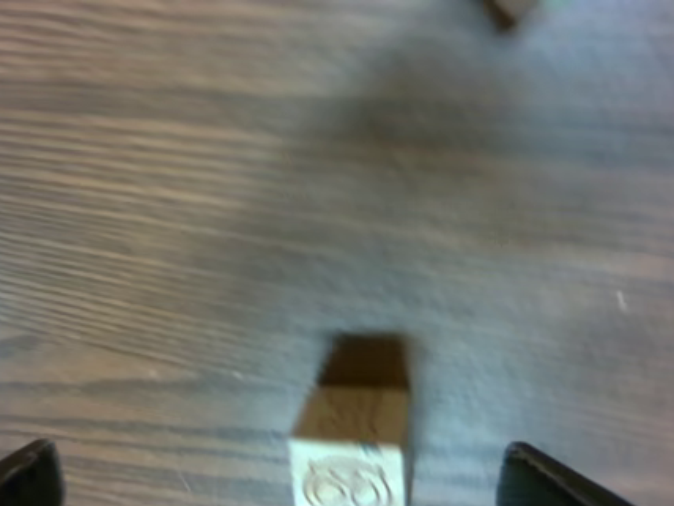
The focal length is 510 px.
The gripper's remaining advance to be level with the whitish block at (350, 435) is 33 mm.
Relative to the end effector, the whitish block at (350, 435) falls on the right.
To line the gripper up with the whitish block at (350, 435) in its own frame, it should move 19 mm to the right and 21 mm down.
